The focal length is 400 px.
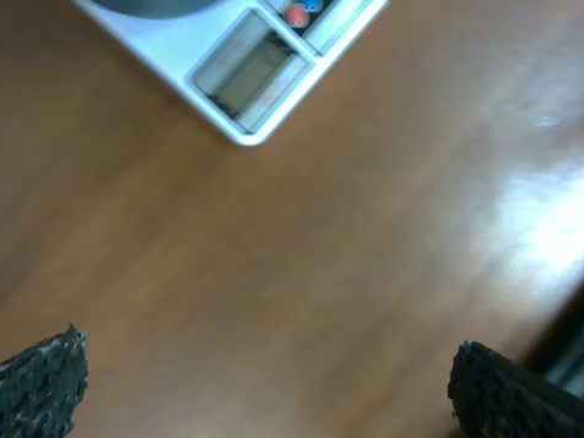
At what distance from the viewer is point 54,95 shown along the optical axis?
0.271 metres

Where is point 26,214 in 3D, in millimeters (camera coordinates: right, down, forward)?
(-187, -3, 268)

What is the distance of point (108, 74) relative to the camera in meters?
0.275

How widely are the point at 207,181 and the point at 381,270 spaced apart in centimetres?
14.2

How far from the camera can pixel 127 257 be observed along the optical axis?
0.899 ft

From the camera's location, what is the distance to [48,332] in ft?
0.879

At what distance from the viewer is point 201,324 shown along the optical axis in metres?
0.279

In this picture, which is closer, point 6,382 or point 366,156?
point 6,382

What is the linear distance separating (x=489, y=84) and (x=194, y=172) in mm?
230

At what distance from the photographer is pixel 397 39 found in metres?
0.296

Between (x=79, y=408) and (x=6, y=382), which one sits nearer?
(x=6, y=382)

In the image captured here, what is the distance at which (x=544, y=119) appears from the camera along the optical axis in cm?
30.6

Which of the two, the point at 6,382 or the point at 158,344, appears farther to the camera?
the point at 158,344

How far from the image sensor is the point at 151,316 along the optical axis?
27.5cm

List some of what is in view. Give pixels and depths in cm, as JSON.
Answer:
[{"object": "scale", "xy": [250, 73], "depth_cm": 26.6}]

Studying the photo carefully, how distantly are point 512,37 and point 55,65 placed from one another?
0.339m

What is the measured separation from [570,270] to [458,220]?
96mm

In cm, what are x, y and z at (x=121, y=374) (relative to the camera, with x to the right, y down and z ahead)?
(-12.1, 11.0, 27.2)
